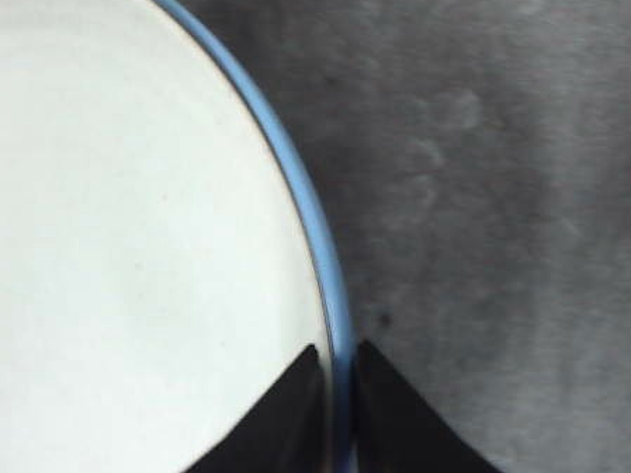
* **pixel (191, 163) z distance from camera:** 0.141 m.
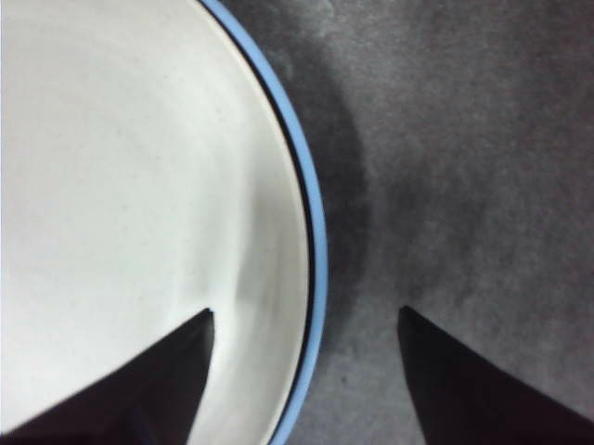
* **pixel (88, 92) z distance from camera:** 0.149 m.
